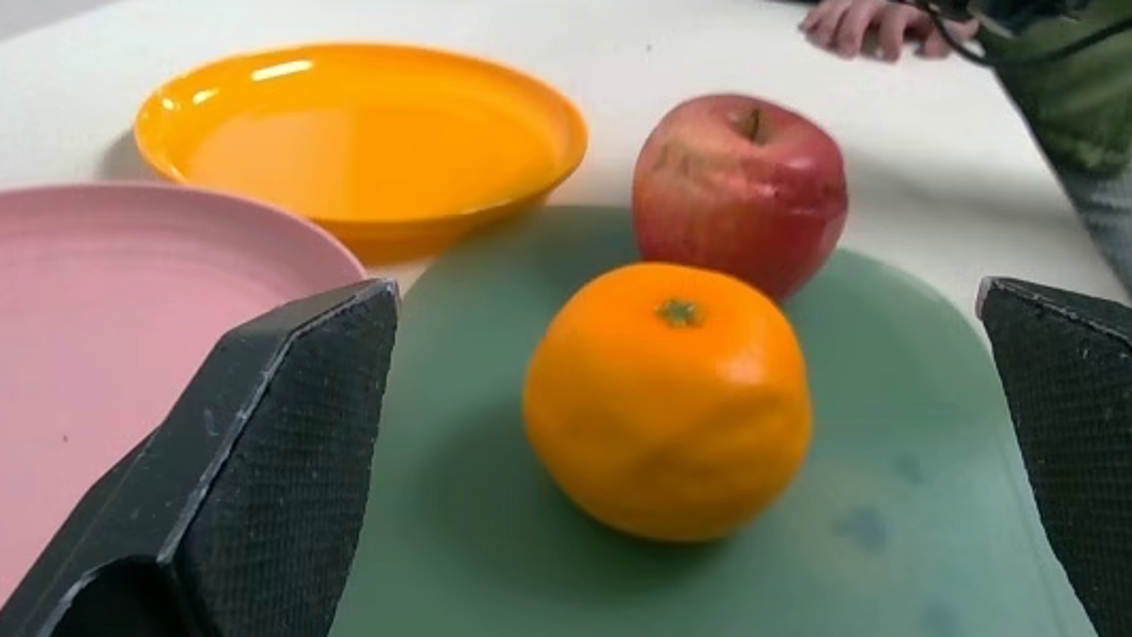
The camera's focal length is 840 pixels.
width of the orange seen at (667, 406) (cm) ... 7.0
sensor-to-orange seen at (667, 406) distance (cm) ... 19.2
